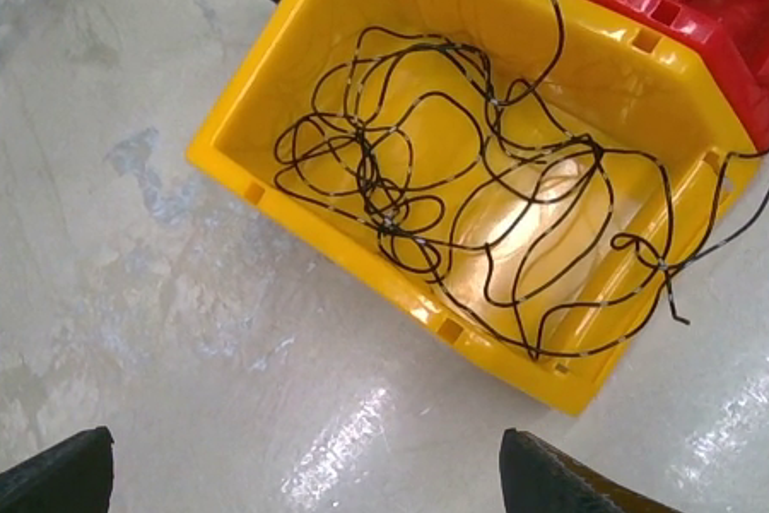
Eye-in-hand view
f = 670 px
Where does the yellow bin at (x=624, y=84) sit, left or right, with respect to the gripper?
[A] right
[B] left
A
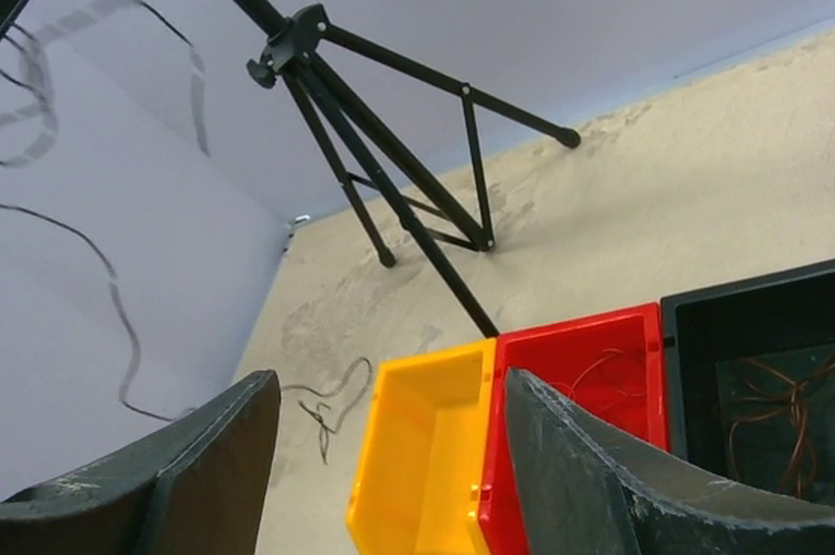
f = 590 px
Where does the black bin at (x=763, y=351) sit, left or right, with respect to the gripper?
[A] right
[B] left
A
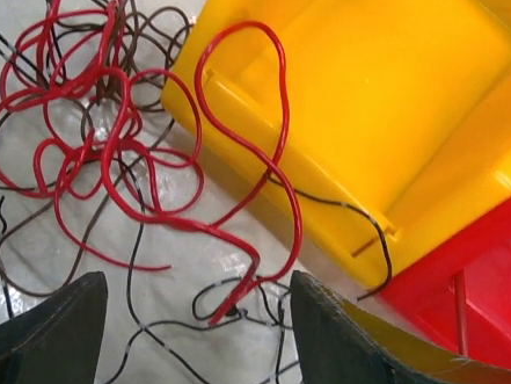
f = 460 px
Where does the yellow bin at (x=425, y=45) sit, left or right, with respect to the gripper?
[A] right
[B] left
A
